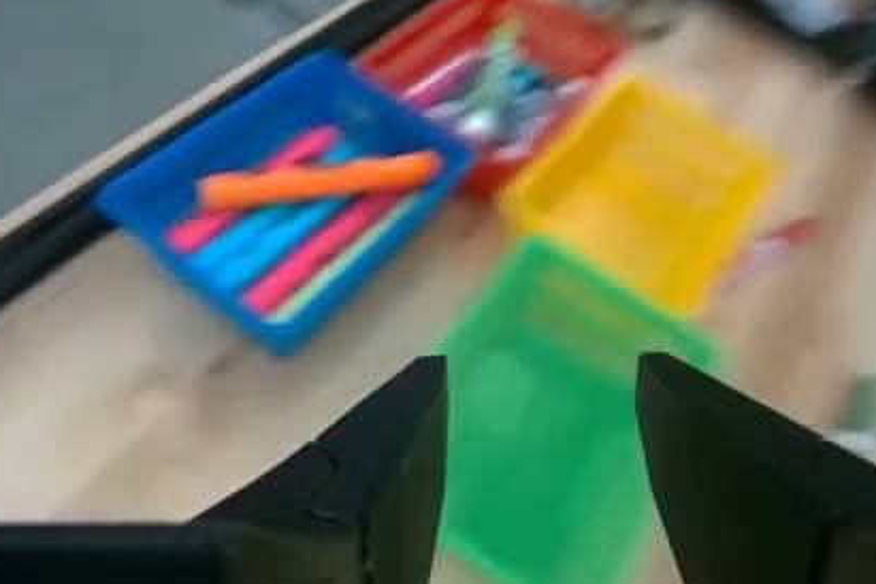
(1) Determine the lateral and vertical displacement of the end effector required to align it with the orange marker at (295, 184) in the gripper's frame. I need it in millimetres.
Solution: left: 111 millimetres and down: 26 millimetres
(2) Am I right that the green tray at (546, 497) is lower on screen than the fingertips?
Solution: yes
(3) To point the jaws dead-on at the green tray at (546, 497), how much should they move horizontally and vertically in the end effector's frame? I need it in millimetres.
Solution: right: 18 millimetres and down: 161 millimetres
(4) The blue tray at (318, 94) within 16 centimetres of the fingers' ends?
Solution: no
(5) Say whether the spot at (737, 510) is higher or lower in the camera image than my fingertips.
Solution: lower
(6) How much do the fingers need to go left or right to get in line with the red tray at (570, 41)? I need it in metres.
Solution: right: 0.045 metres
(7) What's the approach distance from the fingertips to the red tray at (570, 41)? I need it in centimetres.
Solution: 39.1 centimetres
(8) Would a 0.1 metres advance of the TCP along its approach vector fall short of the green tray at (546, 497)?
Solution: yes
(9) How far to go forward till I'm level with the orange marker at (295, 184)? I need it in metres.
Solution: 0.258 metres
